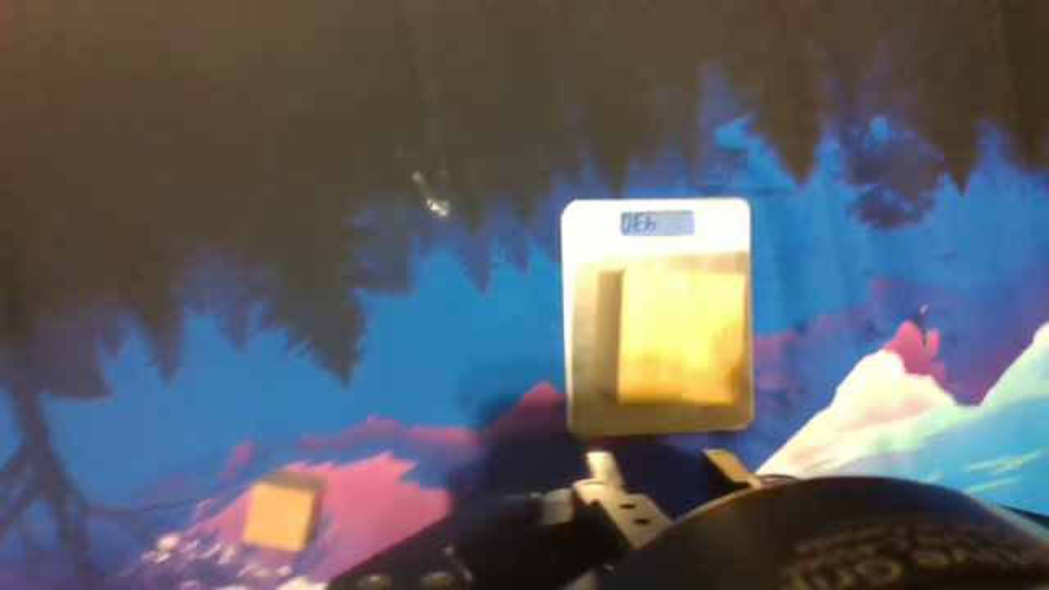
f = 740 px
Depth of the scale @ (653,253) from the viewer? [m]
It's 0.409 metres away.
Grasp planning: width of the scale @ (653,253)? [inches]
Somewhere near 3.9 inches.
